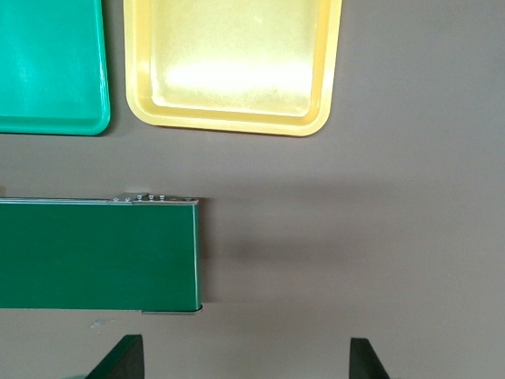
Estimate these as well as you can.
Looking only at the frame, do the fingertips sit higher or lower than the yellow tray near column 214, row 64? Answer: lower
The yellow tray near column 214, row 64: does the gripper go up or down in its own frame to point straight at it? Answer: up
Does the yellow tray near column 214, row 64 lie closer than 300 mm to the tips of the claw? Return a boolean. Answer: false
